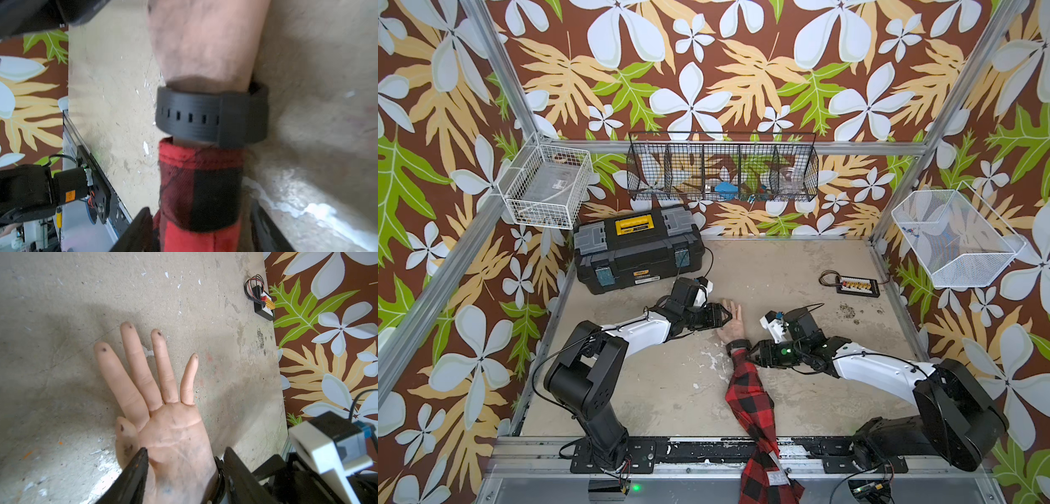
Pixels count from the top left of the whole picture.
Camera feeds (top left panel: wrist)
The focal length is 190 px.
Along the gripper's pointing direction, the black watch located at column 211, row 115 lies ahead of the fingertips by 0.016 metres.
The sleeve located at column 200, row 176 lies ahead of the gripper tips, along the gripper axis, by 0.010 metres.
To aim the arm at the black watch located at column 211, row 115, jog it 0.005 metres right and 0.047 metres up.
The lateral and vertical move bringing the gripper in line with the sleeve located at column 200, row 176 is 0.000 metres left and 0.016 metres up.
